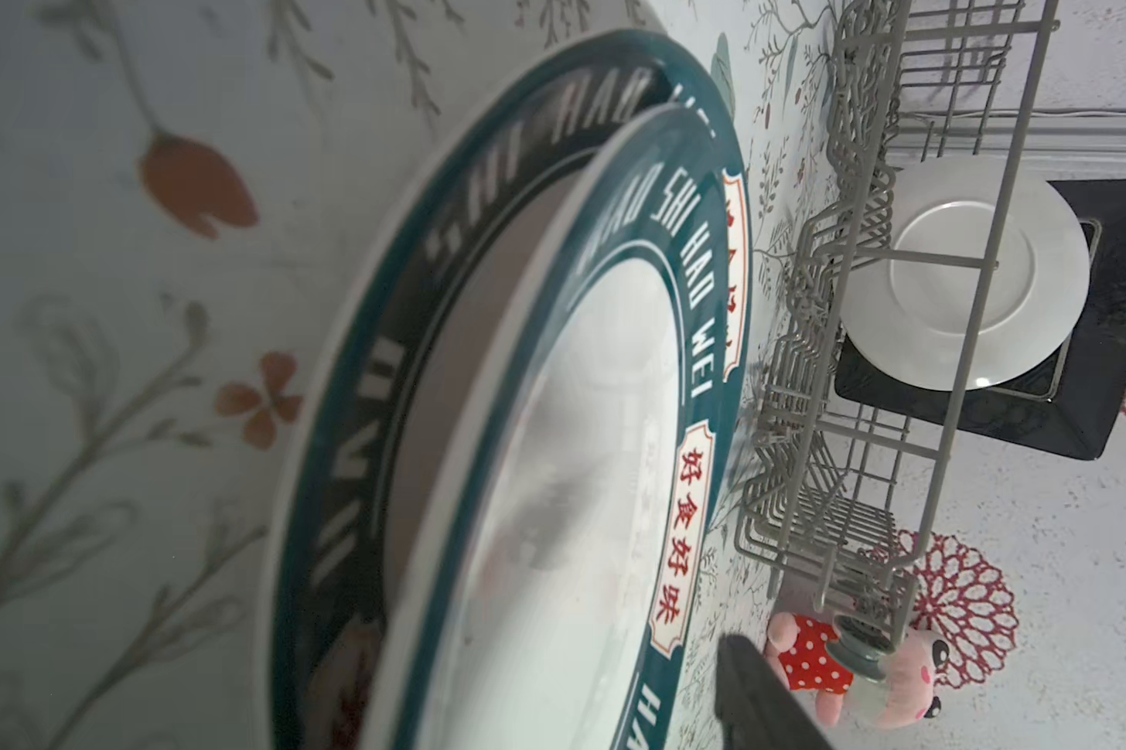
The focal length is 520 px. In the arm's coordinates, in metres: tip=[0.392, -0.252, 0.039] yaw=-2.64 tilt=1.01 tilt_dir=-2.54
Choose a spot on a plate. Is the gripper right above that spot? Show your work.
Plate: pixel (908, 304)
Where the gripper would land: (485, 589)
Gap right in the image ≈ 0.412 m
Gap up in the image ≈ -0.029 m (measured in the arm's xy plane; from this camera angle, the point appears above the landing spot)
Image right, in the arm's axes = (cos(yaw), sin(yaw)) = (cos(-2.64), sin(-2.64)) = (-0.877, -0.481)
Image up, in the arm's axes = (-sin(yaw), cos(yaw)) = (0.481, -0.877)
Move = gap right · image right + gap up · image up = 0.412 · (-0.877, -0.481) + (-0.029) · (0.481, -0.877) = (-0.375, -0.173) m
New position = tip + move = (0.392, -0.252) + (-0.375, -0.173) = (0.017, -0.425) m
Distance to move = √((-0.375)² + (-0.173)²) = 0.413 m
Lined up (within 0.02 m)? 0.413 ≥ 0.02, so no
